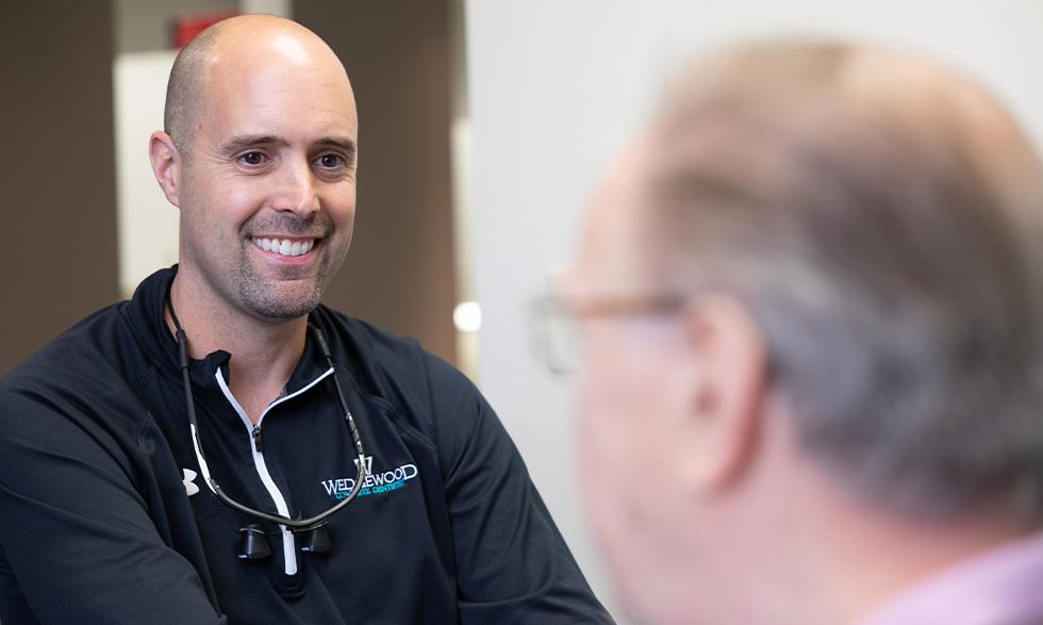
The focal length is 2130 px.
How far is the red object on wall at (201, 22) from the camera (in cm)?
279.6
